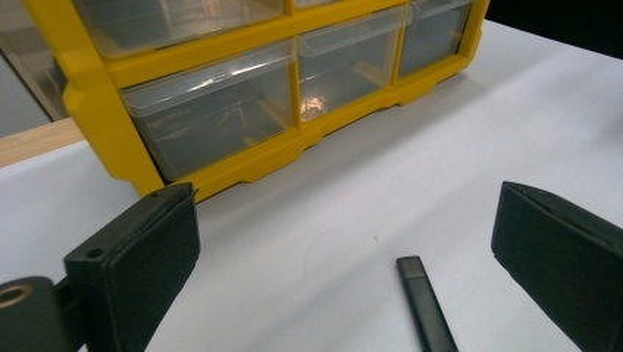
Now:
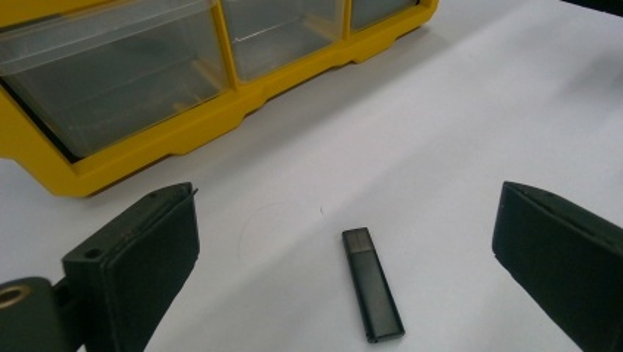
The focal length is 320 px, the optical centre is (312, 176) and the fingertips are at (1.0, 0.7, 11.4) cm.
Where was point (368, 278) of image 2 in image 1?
[422, 301]
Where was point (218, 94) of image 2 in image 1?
[283, 131]
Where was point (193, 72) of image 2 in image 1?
[260, 110]
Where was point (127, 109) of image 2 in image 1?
[210, 142]
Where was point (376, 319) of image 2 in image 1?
[432, 337]
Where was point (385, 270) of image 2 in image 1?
[438, 295]
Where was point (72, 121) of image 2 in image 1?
[170, 151]
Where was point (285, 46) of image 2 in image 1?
[339, 89]
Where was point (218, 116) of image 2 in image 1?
[282, 150]
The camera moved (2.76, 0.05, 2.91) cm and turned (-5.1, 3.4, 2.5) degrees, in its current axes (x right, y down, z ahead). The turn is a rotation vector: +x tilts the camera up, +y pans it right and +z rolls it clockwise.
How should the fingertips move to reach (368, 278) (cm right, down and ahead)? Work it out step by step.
Match in image 1: (422, 301)
Lens distortion: small
Corrected for the turn = (422, 301) rotated by (5.1, -3.4, -2.5) degrees = (403, 263)
Parallax in x = 403 - 368 = 35 px
Pixels from centre = 403 - 312 = 91 px
Depth = (focal length * move right - pixels from centre * move ahead) / parallax = (320 * 2.76 - 91 * 2.91) / 35 = (883.2 - 264.81) / 35 = 618.39 / 35 = 17.7 cm
Right of the camera = (x - centre x) * depth / focal length = (368 - 312) * 17.7 / 320 = 3.1 cm
Down from the camera = (y - centre y) * depth / focal length = (278 - 176) * 17.7 / 320 = 5.6 cm
Offset = (right, down, depth) - fingertips = (3.1, 5.6, 17.7) - (1.0, 0.7, 11.4) = (2.1, 4.9, 6.3) cm
Between the fingers? no
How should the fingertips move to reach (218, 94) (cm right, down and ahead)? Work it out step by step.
Match in image 1: (283, 131)
Lens distortion: small
Corrected for the turn = (283, 131) rotated by (5.1, -3.4, -2.5) degrees = (260, 103)
Parallax in x = 260 - 218 = 42 px
Pixels from centre = 260 - 312 = -52 px
Depth = (focal length * move right - pixels from centre * move ahead) / parallax = (320 * 2.76 - (-52) * 2.91) / 42 = (883.2 - (-151.32)) / 42 = 1034.52 / 42 = 24.6 cm
Right of the camera = (x - centre x) * depth / focal length = (218 - 312) * 24.6 / 320 = -7.2 cm
Down from the camera = (y - centre y) * depth / focal length = (94 - 176) * 24.6 / 320 = -6.3 cm
Offset = (right, down, depth) - fingertips = (-7.2, -6.3, 24.6) - (1.0, 0.7, 11.4) = (-8.2, -7.0, 13.2) cm
Between the fingers? no
